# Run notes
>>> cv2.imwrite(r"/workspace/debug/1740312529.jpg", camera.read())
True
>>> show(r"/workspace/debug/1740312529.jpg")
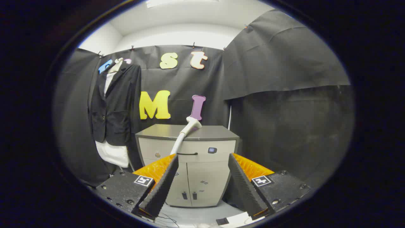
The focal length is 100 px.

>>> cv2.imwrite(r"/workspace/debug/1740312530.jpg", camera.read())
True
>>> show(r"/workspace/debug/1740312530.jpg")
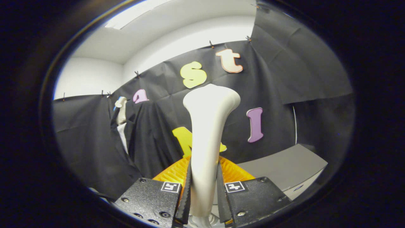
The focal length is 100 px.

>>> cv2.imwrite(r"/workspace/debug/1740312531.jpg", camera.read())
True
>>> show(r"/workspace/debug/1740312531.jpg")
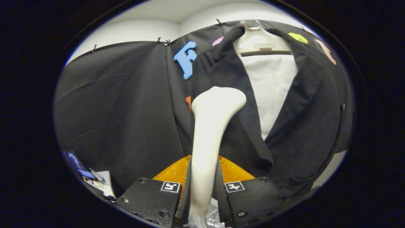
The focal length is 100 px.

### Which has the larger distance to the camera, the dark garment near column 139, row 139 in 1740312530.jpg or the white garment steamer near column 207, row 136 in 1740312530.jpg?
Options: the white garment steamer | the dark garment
the dark garment

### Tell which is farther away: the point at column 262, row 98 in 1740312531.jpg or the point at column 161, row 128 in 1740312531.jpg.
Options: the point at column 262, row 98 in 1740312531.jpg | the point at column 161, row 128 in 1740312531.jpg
the point at column 161, row 128 in 1740312531.jpg

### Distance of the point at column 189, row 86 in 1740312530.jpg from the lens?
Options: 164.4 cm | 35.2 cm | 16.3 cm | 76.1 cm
76.1 cm

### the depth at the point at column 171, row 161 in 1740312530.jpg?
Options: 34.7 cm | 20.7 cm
34.7 cm

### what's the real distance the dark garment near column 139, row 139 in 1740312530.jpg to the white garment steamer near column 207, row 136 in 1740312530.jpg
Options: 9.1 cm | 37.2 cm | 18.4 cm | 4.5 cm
37.2 cm

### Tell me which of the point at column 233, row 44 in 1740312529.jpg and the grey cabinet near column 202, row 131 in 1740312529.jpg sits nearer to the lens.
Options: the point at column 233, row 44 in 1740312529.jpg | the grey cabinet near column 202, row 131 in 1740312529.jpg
the grey cabinet near column 202, row 131 in 1740312529.jpg

